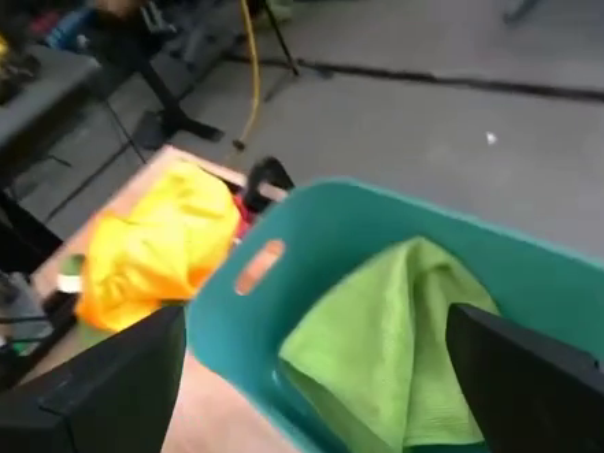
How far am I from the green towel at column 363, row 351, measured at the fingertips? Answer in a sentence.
Measured at the fingertips, my distance to the green towel at column 363, row 351 is 0.213 meters.
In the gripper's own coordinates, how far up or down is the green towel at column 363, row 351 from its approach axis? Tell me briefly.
Go 0.120 meters down.
